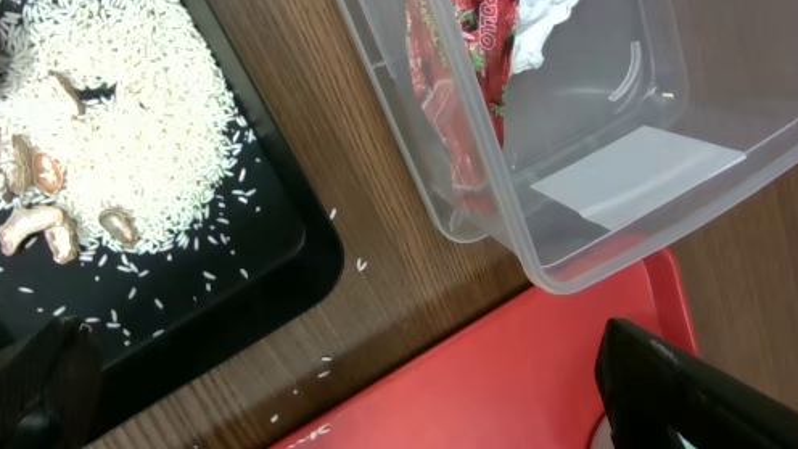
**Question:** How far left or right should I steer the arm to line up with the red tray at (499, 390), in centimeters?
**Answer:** 10.0 centimeters to the right.

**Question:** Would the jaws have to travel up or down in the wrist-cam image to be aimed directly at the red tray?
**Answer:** Down.

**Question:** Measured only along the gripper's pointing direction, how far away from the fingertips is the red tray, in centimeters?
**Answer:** 17.3 centimeters.

